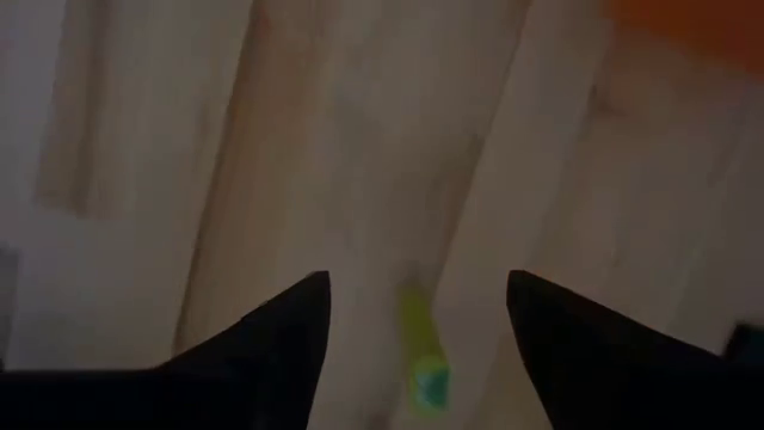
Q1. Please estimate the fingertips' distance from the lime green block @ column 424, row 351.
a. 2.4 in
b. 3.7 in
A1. a

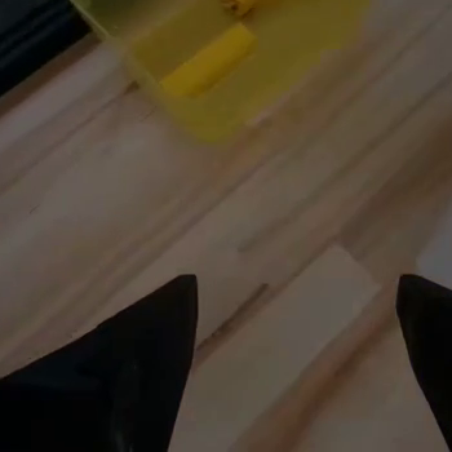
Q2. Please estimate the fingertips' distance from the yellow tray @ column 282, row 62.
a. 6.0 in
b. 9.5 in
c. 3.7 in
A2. b

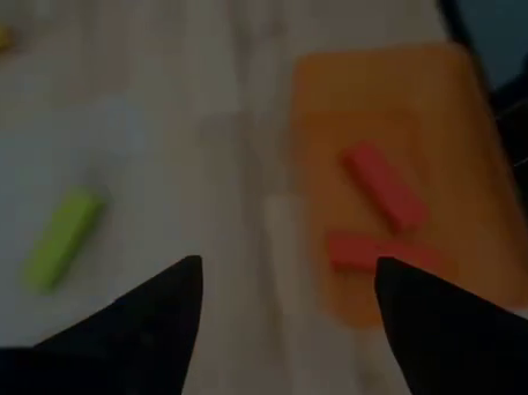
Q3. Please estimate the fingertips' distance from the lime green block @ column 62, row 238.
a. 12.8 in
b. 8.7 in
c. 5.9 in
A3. b

